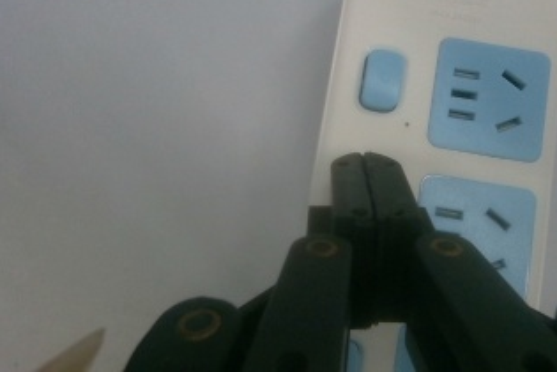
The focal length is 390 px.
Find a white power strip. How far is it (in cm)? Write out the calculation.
Location: (444, 93)
Edge pixels: (325, 106), (556, 131)
Apparent size = √((556 - 325)² + (131 - 106)²) = 232 px
Physical size ≈ 7.0 cm
Depth = focal length · physical size / apparent size = 390 · 7.0 / 232 = 11.8 cm
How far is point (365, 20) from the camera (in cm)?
12.0
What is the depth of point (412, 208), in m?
0.078
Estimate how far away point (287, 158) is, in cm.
14.5
